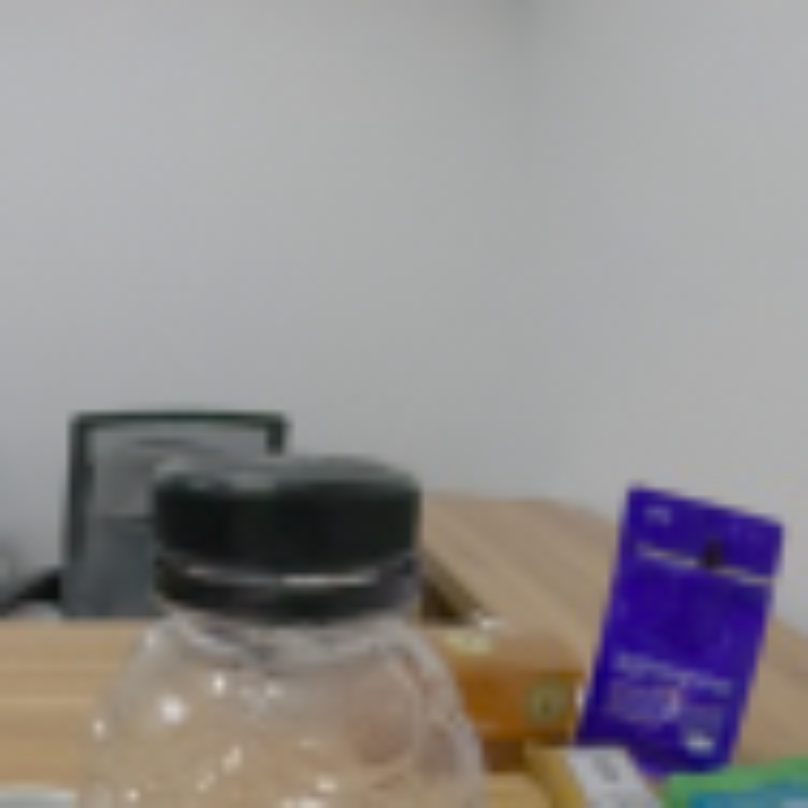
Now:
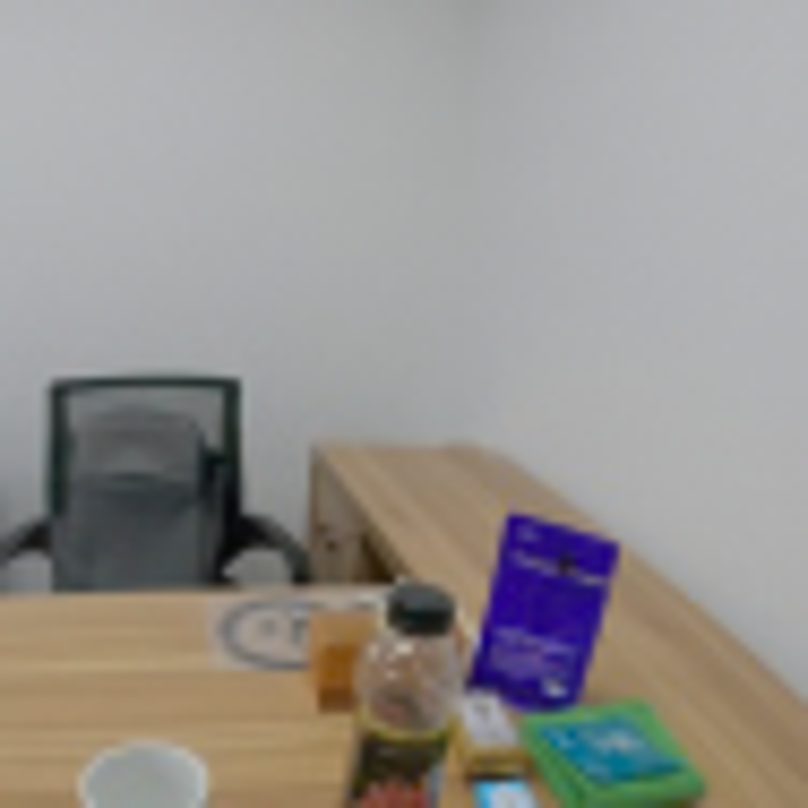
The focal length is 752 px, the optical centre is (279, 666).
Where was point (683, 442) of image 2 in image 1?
[799, 461]
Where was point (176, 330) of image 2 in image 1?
[219, 370]
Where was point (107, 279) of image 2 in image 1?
[144, 311]
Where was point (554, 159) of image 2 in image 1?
[625, 168]
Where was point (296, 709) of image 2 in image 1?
hidden
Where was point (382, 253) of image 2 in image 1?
[444, 288]
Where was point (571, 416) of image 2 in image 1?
[663, 450]
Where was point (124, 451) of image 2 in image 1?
[150, 487]
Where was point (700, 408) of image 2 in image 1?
out of view
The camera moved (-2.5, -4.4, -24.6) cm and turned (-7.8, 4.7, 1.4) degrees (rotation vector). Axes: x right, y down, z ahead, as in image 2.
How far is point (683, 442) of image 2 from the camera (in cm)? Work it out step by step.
Match in image 1: (799, 461)
Lens distortion: too large to triangulate
Depth by eye ≈ 108.9 cm
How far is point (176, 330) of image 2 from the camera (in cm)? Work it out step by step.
Match in image 1: (219, 370)
Lens distortion: too large to triangulate
Depth by eye ≈ 174.1 cm
